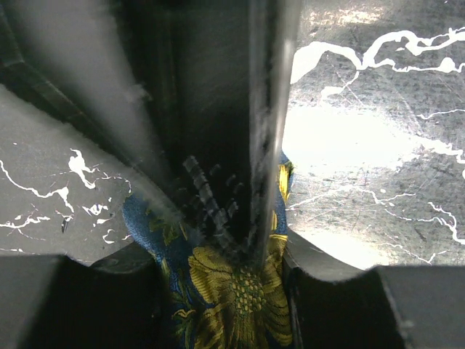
The separation between the fingertips and the fabric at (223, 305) measures 6.5 centimeters.
